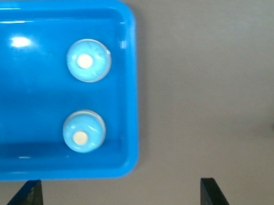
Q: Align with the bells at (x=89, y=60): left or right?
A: Going by the photo, left.
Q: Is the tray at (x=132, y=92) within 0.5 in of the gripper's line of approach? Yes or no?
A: no
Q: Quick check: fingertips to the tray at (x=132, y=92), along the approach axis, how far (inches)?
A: 9.1 in in the pointing direction.
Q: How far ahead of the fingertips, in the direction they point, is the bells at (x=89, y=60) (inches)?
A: About 8.5 in.
